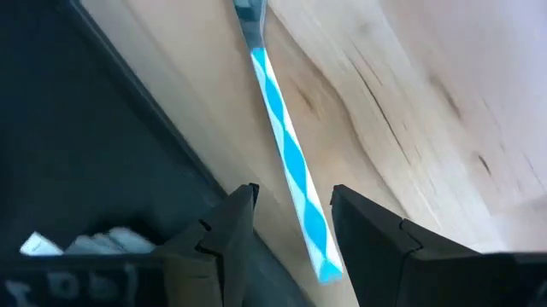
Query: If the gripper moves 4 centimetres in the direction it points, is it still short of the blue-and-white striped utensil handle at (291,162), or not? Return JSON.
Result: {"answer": false}
